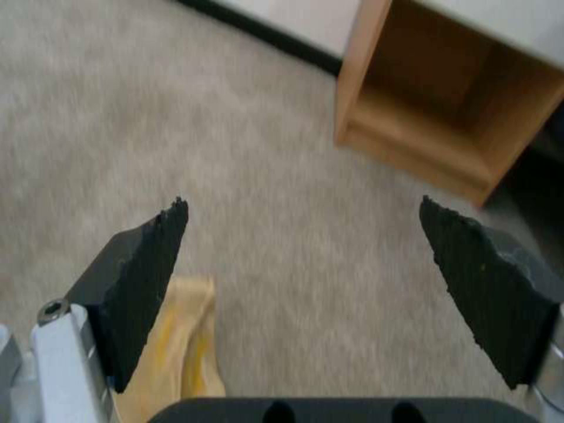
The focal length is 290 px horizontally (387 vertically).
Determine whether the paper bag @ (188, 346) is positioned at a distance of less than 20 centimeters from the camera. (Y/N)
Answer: N.
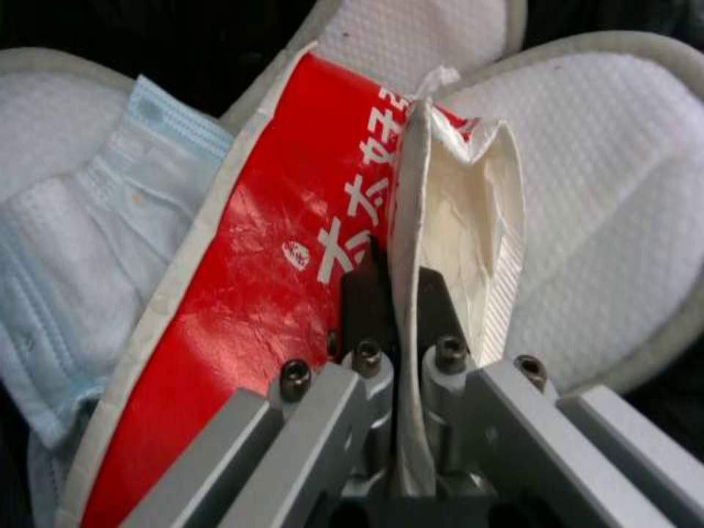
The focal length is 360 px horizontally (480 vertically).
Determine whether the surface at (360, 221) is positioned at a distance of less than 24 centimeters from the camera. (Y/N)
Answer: Y.
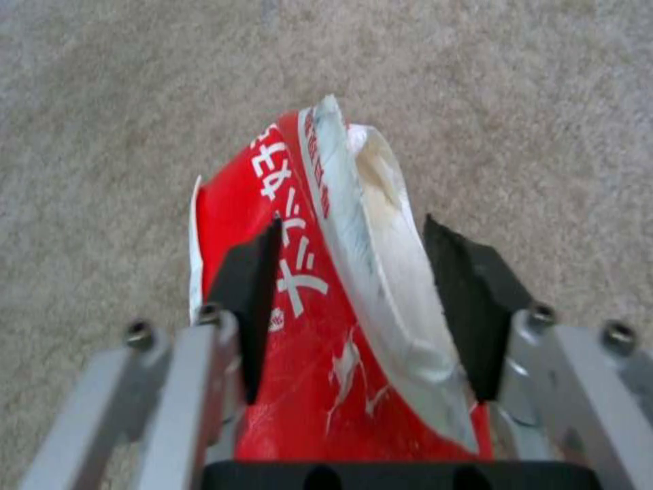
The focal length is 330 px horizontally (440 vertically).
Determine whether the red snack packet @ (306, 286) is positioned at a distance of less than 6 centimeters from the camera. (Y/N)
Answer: N.
